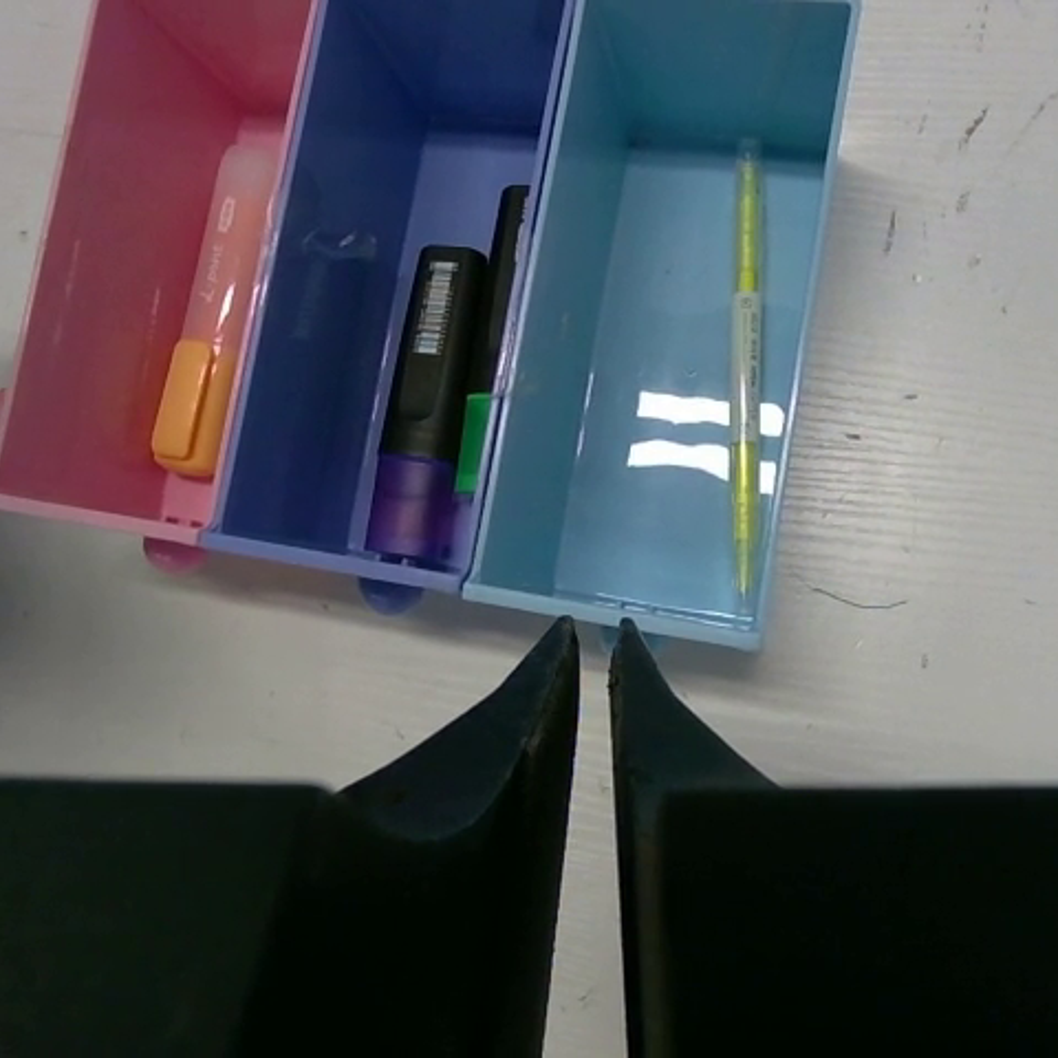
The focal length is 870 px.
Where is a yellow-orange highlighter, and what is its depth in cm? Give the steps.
Position in the image: (192, 413)
Edge pixels: (180, 471), (249, 146)
Span in pixels = sqrt((249 - 180)**2 + (471 - 146)**2) = 332 px
Physical span ~ 12.0 cm
Distance = focal length * physical span / span in pixels = 870 * 12.0 / 332 = 31.4 cm
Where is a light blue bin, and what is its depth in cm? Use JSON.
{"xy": [609, 512], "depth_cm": 28.2}
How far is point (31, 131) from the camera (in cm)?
33.9
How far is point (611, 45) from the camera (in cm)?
24.5
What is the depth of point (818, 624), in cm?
27.1
